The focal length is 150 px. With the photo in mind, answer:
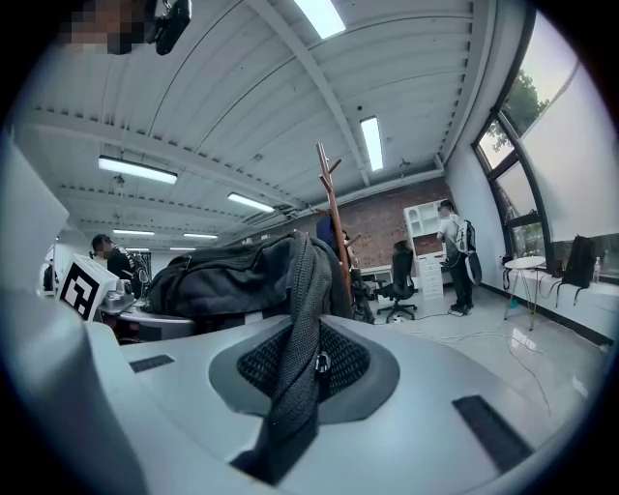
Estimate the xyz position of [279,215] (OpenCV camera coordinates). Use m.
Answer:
(-0.862, -0.849, 4.058)

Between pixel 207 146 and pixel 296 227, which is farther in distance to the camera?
pixel 296 227

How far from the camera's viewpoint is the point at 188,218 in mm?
3662

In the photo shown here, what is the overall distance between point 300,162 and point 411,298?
136.10 inches

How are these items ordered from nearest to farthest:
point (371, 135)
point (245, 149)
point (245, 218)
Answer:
point (371, 135), point (245, 149), point (245, 218)

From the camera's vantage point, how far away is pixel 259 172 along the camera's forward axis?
2.531 meters

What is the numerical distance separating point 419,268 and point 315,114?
10.121 ft

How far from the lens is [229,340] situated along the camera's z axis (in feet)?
0.245

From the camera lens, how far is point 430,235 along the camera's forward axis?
2.689 meters

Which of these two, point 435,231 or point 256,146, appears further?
point 435,231

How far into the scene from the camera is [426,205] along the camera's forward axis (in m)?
2.648

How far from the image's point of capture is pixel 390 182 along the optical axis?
284.7 centimetres

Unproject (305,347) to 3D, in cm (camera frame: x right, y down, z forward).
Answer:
(-0.3, 7.5, 9.3)

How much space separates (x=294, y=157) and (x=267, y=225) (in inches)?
110.30

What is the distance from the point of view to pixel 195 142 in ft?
4.844

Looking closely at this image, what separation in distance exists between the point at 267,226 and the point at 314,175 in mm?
2510

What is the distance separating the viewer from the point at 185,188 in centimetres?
234.7
